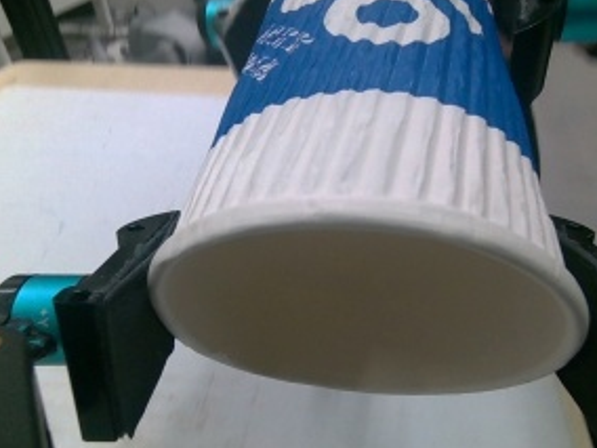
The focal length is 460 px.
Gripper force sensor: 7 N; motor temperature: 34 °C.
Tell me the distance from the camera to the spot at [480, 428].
About 20.1 cm.
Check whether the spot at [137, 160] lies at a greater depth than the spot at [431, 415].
Yep.
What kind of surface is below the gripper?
It is a flat white surface with a light tan edge.
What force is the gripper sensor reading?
The gripper force sensor is reading 7 N.
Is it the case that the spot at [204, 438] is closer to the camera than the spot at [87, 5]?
Yep.
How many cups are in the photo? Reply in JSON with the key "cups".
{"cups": 1}
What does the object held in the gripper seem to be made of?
It seems to be made of ridged paper or cardboard.
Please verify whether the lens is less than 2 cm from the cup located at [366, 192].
Nope.
